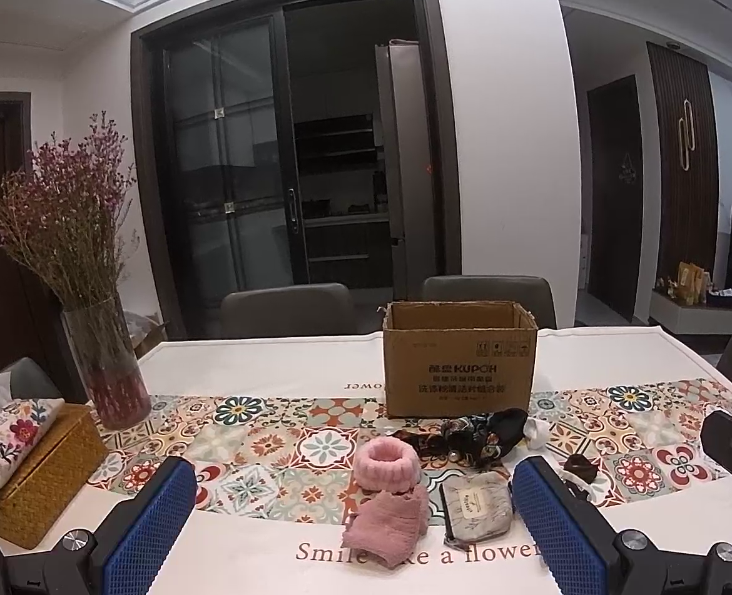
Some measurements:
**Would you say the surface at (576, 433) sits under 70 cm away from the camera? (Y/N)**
Y

